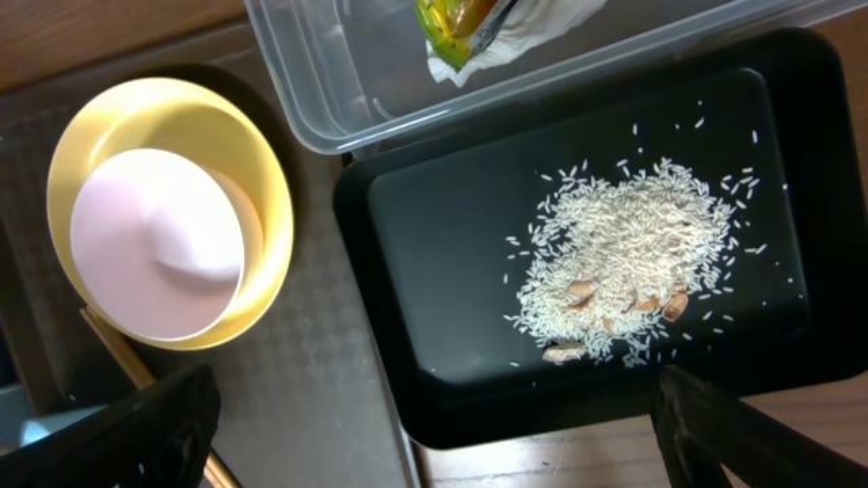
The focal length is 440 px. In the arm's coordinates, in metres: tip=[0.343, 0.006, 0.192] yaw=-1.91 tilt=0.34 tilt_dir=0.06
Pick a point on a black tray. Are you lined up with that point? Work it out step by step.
Black tray: pixel (429, 216)
Spot straight below the gripper: (472, 259)
Gap right in the picture ≈ -0.029 m
Gap up in the picture ≈ 0.028 m
Picture right, in the arm's axes = (cos(yaw), sin(yaw)) = (cos(-1.91), sin(-1.91)) = (-0.333, -0.943)
Picture up, in the arm's axes = (-sin(yaw), cos(yaw)) = (0.943, -0.333)
Move = gap right · picture right + gap up · picture up = -0.029 · (-0.333, -0.943) + 0.028 · (0.943, -0.333) = (0.036, 0.018) m
Goal = tip + move = (0.343, 0.006) + (0.036, 0.018) = (0.379, 0.024) m
Distance to move = √(0.036² + 0.018²) = 0.040 m
Lined up (within 0.02 m)? 0.040 ≥ 0.02, so no
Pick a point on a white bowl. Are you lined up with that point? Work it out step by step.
White bowl: pixel (155, 229)
Spot straight below the gripper: (472, 259)
Gap right in the picture ≈ -0.226 m
Gap up in the picture ≈ 0.016 m
Picture right, in the arm's axes = (cos(yaw), sin(yaw)) = (cos(-1.91), sin(-1.91)) = (-0.333, -0.943)
Picture up, in the arm's axes = (-sin(yaw), cos(yaw)) = (0.943, -0.333)
Move = gap right · picture right + gap up · picture up = -0.226 · (-0.333, -0.943) + 0.016 · (0.943, -0.333) = (0.090, 0.208) m
Goal = tip + move = (0.343, 0.006) + (0.090, 0.208) = (0.433, 0.214) m
Distance to move = √(0.090² + 0.208²) = 0.227 m
Lined up (within 0.02 m)? 0.227 ≥ 0.02, so no
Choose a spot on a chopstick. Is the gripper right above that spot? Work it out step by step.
Chopstick: pixel (130, 358)
Spot straight below the gripper: (472, 259)
Gap right in the picture ≈ -0.261 m
Gap up in the picture ≈ -0.086 m
Picture right, in the arm's axes = (cos(yaw), sin(yaw)) = (cos(-1.91), sin(-1.91)) = (-0.333, -0.943)
Picture up, in the arm's axes = (-sin(yaw), cos(yaw)) = (0.943, -0.333)
Move = gap right · picture right + gap up · picture up = -0.261 · (-0.333, -0.943) + (-0.086) · (0.943, -0.333) = (0.006, 0.275) m
Goal = tip + move = (0.343, 0.006) + (0.006, 0.275) = (0.349, 0.281) m
Distance to move = √(0.006² + 0.275²) = 0.275 m
Lined up (within 0.02 m)? 0.275 ≥ 0.02, so no
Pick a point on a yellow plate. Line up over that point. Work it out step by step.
Yellow plate: pixel (155, 113)
Spot straight below the gripper: (472, 259)
Gap right in the picture ≈ -0.222 m
Gap up in the picture ≈ 0.098 m
Picture right, in the arm's axes = (cos(yaw), sin(yaw)) = (cos(-1.91), sin(-1.91)) = (-0.333, -0.943)
Picture up, in the arm's axes = (-sin(yaw), cos(yaw)) = (0.943, -0.333)
Move = gap right · picture right + gap up · picture up = -0.222 · (-0.333, -0.943) + 0.098 · (0.943, -0.333) = (0.166, 0.177) m
Goal = tip + move = (0.343, 0.006) + (0.166, 0.177) = (0.509, 0.183) m
Distance to move = √(0.166² + 0.177²) = 0.243 m
Already lined up (within 0.02 m)? 0.243 ≥ 0.02, so no
